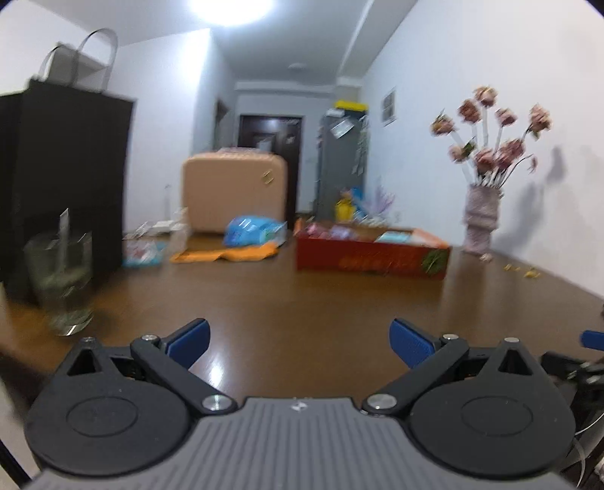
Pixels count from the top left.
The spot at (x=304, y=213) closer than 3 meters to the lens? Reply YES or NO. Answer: NO
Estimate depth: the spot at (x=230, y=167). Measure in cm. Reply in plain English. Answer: Measured from the camera, the spot at (x=230, y=167) is 73.3 centimeters away.
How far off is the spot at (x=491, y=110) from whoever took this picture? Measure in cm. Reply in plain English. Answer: Looking through the camera, the spot at (x=491, y=110) is about 92.0 centimeters away.
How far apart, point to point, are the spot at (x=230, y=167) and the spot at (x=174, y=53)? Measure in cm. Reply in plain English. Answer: The spot at (x=230, y=167) and the spot at (x=174, y=53) sit about 279.3 centimeters from each other.
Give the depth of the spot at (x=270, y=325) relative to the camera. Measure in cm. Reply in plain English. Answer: The camera sees the spot at (x=270, y=325) at a depth of 32.2 centimeters.
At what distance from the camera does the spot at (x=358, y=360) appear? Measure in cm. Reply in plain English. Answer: In this image, the depth of the spot at (x=358, y=360) is roughly 26.0 centimeters.
